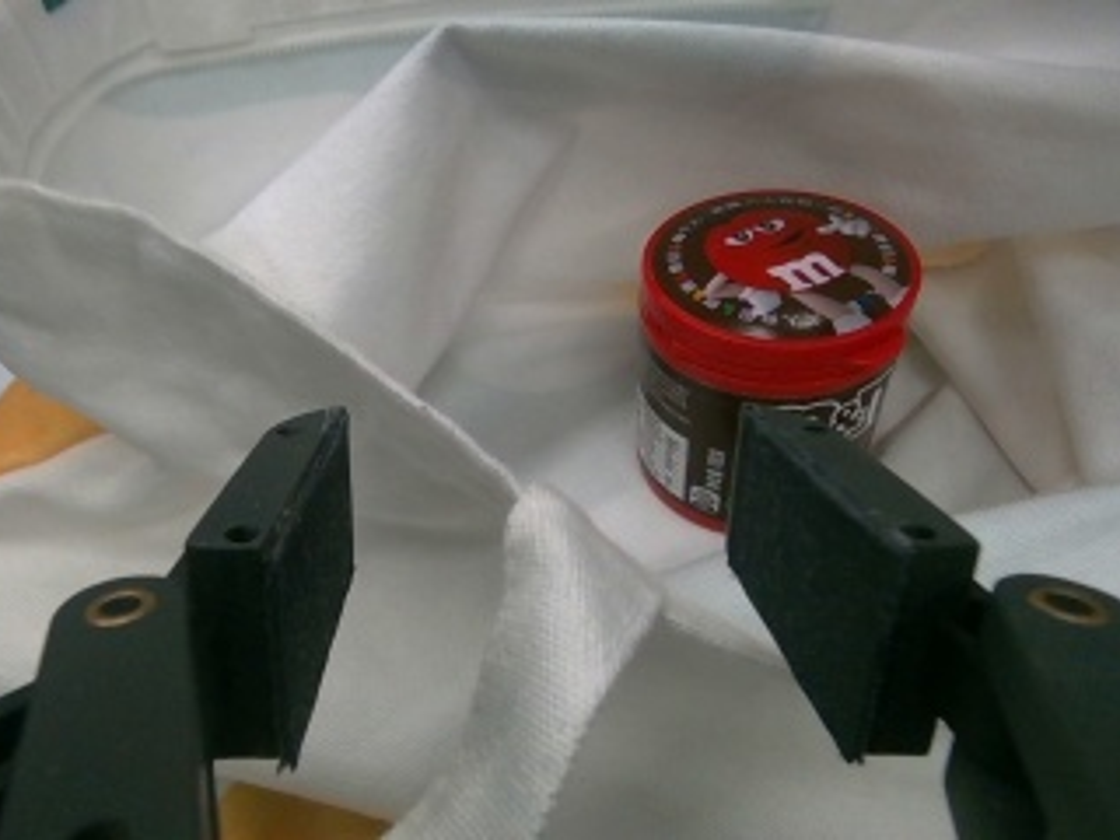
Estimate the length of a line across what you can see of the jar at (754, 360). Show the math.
True span ≈ 5.4 cm
Endpoints: (654, 358), (895, 363)
Span in pixels = √((895 - 654)² + (363 - 358)²) = 241 px
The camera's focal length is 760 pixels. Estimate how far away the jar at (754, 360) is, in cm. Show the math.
Distance from the camera = focal length · true span / span in pixels = 760 · 5.4 / 241 = 17.0 cm
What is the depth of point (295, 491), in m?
0.080
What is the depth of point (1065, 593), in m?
0.066
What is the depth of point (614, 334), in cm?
27.1
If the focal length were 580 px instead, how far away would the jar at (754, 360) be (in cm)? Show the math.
Distance from the camera = focal length · true span / span in pixels = 580 · 5.4 / 241 = 13.0 cm
